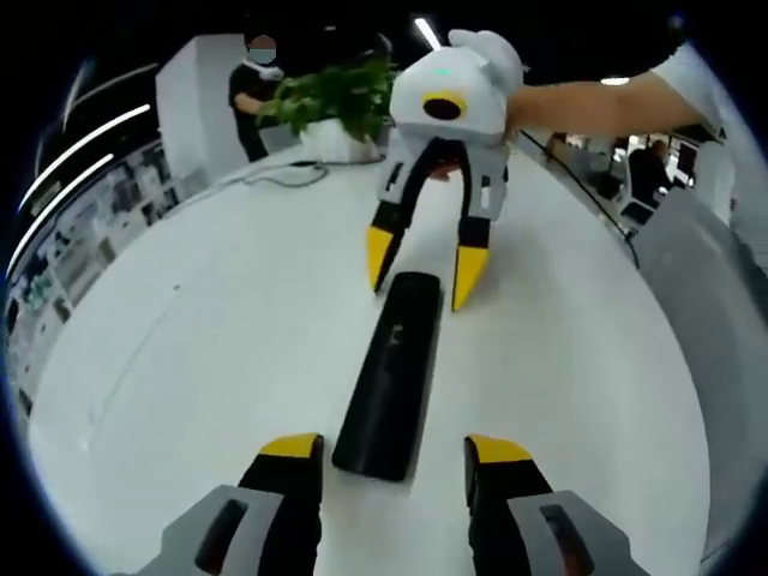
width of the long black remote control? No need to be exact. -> 0.04 metres
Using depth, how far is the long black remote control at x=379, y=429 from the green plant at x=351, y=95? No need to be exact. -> 0.58 metres
